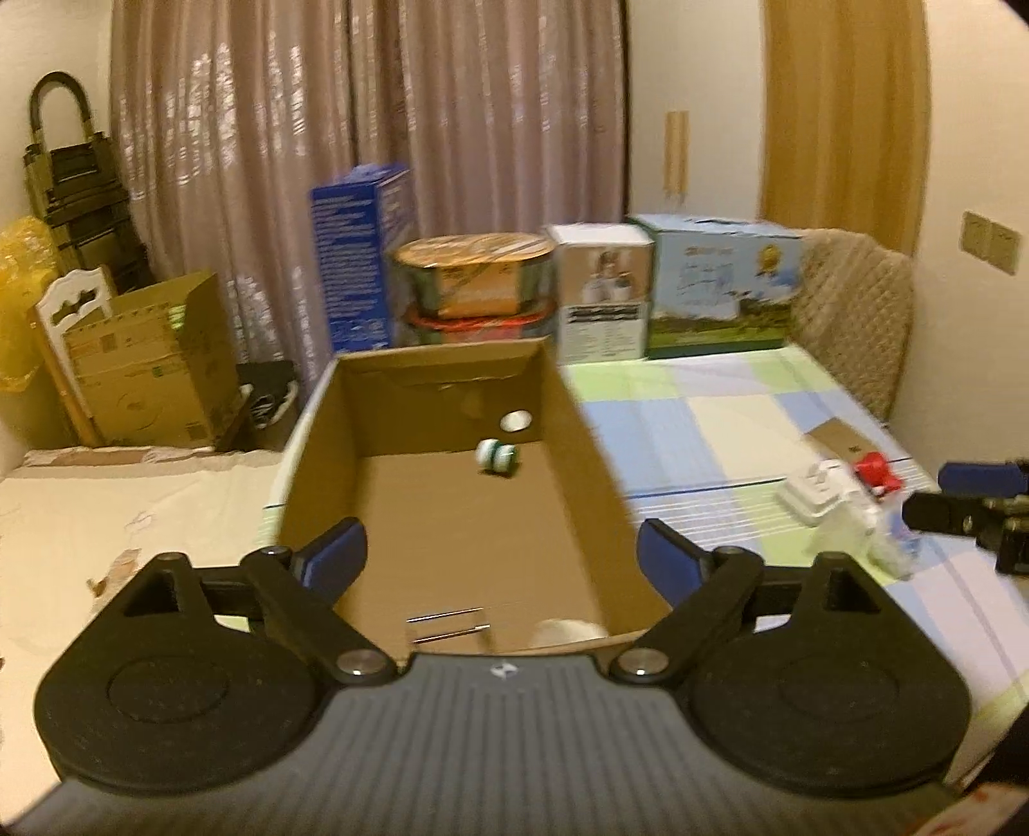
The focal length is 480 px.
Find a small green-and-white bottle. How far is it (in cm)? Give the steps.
Location: (496, 455)
Edge pixels: (475, 454), (518, 461)
Size in pixels = sqrt((518 - 475)**2 + (461 - 454)**2) = 44 px
Real size ~ 4.5 cm
Depth = focal length * real size / size in pixels = 480 * 4.5 / 44 = 49.1 cm
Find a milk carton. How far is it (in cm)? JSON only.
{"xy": [721, 283], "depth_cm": 64.8}
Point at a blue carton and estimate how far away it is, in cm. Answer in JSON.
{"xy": [361, 258], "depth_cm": 55.9}
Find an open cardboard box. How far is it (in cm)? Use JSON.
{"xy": [579, 451], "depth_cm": 37.6}
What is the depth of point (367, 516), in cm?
44.2
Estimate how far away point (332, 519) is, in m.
0.375
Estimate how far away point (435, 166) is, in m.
1.422
